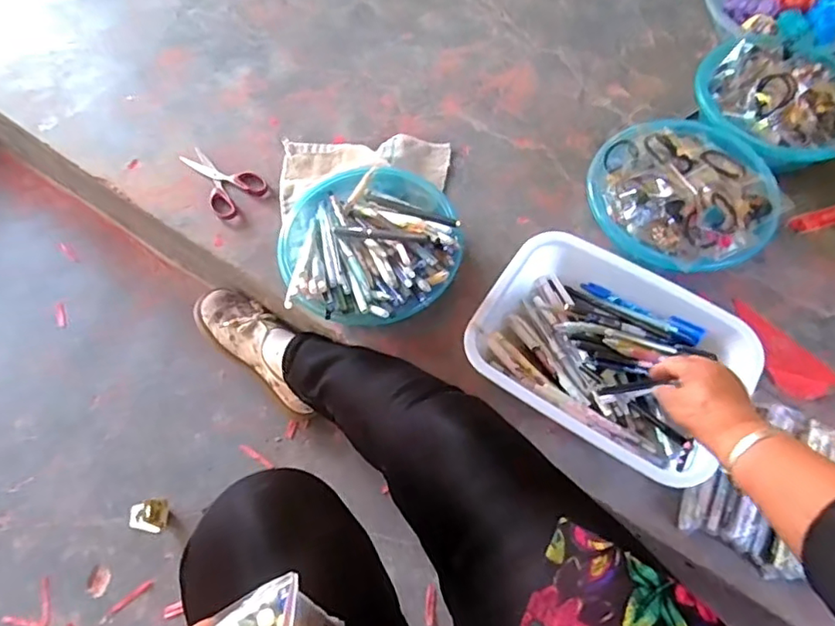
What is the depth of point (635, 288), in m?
0.62
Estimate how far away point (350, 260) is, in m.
0.66
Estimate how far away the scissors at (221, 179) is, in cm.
85.0
